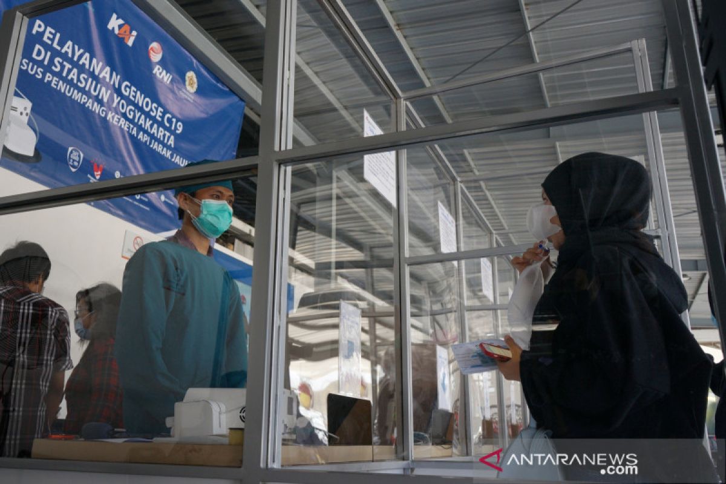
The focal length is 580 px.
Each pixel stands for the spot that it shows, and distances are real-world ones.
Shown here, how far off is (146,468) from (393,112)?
1.79 meters

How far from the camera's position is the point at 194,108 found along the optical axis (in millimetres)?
3293

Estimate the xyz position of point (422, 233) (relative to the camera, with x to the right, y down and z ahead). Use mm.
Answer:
(242, -33, 2369)

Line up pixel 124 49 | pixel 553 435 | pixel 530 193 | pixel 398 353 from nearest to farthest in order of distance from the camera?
pixel 553 435 → pixel 530 193 → pixel 398 353 → pixel 124 49

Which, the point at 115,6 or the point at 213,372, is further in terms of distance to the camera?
the point at 115,6

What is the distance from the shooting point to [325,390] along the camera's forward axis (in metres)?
1.65

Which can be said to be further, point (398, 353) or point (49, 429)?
point (398, 353)

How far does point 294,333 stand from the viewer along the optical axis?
1.43 m

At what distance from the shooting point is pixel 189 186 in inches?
61.5

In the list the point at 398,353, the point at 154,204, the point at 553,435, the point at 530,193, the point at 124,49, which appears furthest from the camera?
the point at 124,49

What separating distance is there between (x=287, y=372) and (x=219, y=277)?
11.9 inches

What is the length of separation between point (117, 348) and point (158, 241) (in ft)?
1.00

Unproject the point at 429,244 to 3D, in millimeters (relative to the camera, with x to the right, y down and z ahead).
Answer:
(264, 11, 2326)

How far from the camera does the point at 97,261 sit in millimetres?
1683

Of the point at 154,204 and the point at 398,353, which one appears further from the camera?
the point at 398,353

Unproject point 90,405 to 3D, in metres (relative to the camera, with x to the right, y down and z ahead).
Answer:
(-0.72, 0.43, 1.54)

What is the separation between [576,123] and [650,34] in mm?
443

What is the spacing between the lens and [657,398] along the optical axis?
0.99m

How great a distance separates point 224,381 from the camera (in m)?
1.38

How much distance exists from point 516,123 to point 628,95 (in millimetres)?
223

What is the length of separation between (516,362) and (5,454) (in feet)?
4.60

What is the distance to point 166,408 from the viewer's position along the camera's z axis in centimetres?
142

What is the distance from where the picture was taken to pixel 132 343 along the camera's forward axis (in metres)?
1.53
